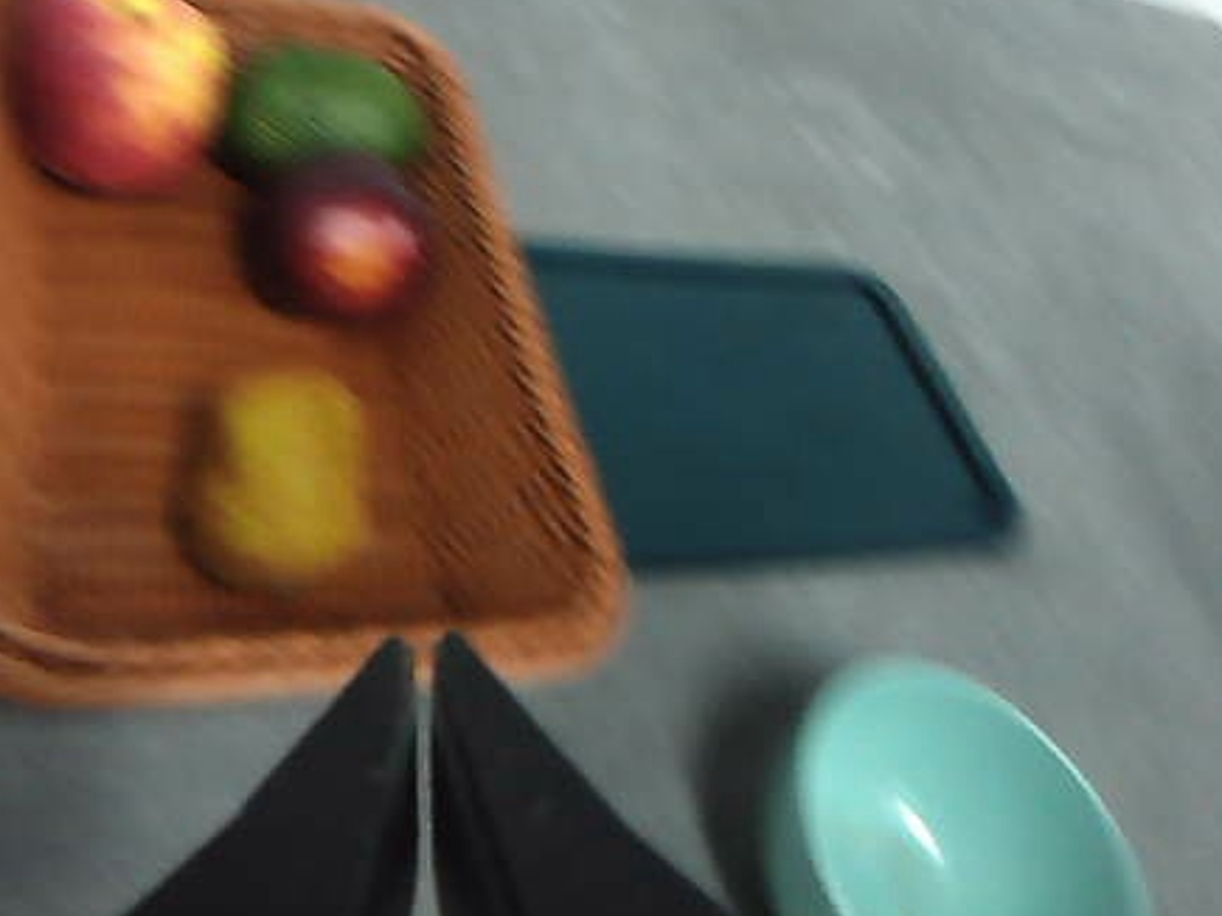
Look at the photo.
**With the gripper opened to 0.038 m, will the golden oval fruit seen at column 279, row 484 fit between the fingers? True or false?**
false

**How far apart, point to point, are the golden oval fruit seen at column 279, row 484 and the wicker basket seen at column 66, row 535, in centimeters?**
I'd say 6.9 cm.

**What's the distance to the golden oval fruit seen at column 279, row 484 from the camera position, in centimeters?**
That's 36.2 cm.

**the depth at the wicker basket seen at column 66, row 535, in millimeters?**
I'd say 379 mm.

